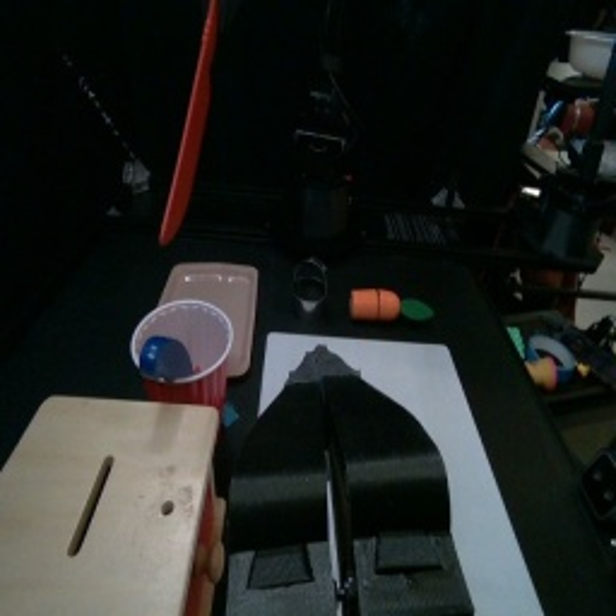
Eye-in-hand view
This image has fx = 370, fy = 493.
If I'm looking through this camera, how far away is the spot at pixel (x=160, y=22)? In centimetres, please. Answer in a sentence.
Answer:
In camera coordinates, the spot at pixel (x=160, y=22) has a depth of 70.2 cm.
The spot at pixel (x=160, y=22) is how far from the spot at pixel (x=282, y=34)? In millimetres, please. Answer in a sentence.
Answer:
The real-world distance between the spot at pixel (x=282, y=34) and the spot at pixel (x=160, y=22) is approximately 237 mm.
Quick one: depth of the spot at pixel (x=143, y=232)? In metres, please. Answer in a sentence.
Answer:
In camera coordinates, the spot at pixel (x=143, y=232) has a depth of 0.691 m.
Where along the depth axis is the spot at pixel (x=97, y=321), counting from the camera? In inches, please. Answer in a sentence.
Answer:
Along the camera's viewing axis, the spot at pixel (x=97, y=321) is 20.0 in out.
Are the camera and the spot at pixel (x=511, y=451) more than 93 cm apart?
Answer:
no
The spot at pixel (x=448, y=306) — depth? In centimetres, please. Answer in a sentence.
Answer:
In camera coordinates, the spot at pixel (x=448, y=306) has a depth of 58.0 cm.
